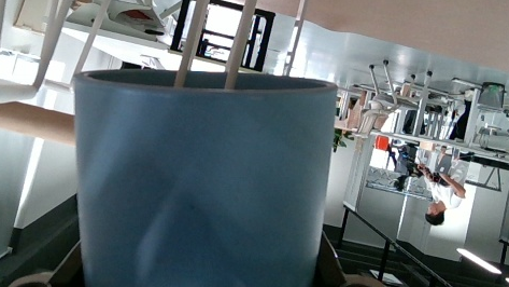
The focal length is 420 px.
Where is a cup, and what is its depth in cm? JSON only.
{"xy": [202, 177], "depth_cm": 9.3}
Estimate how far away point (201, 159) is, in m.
0.092
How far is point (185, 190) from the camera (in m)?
0.094
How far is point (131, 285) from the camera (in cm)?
10.0
